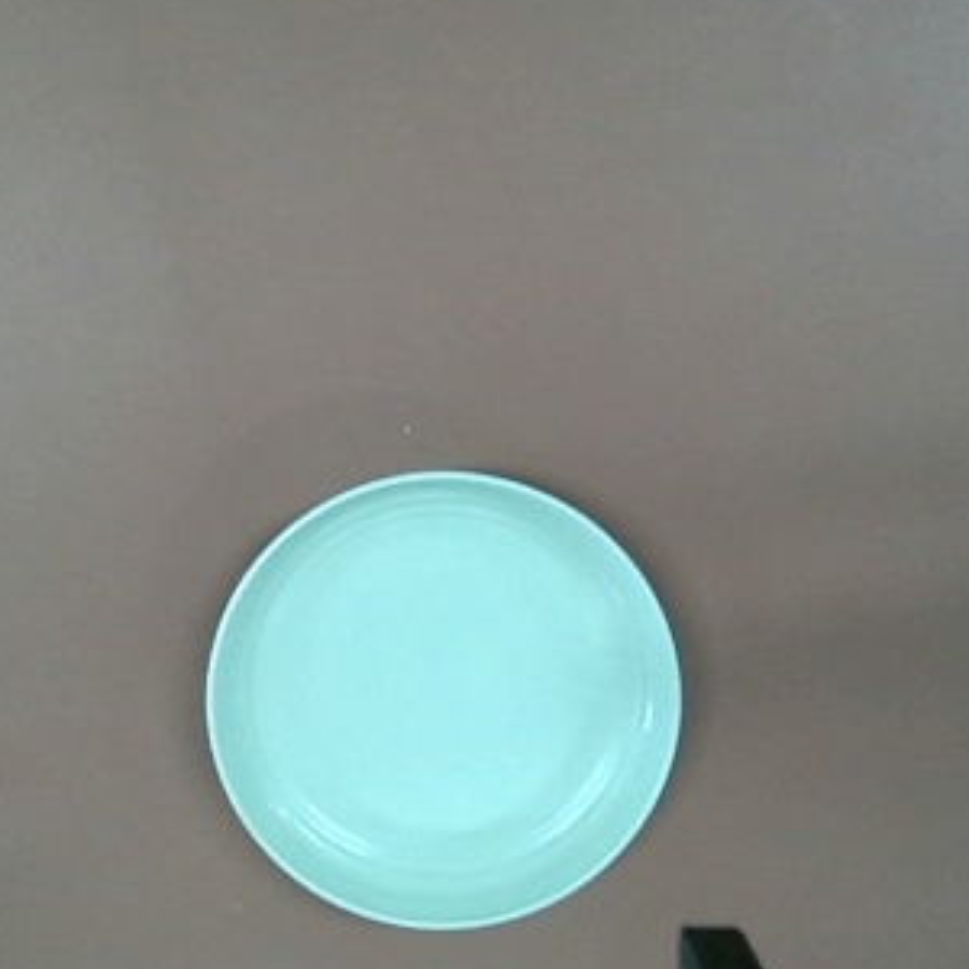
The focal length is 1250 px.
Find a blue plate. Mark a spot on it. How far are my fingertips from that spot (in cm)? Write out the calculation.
Where the fingertips would meet: at (322, 954), depth ≈ 16.4 cm
Blue plate: at (444, 696), depth ≈ 54.4 cm
Forward = object depth - fingertip depth = 54.4 - 16.4 = 38.0 cm
Right of the fingertips ≈ 2.8 cm
Down from the fingertips ≈ 2.6 cm
Total distance = √(forward² + right² + down²) = √(38.0² + 2.8² + 2.6²) = 38.2 cm
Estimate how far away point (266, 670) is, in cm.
54.0
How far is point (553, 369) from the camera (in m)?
0.525
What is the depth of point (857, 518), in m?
0.533
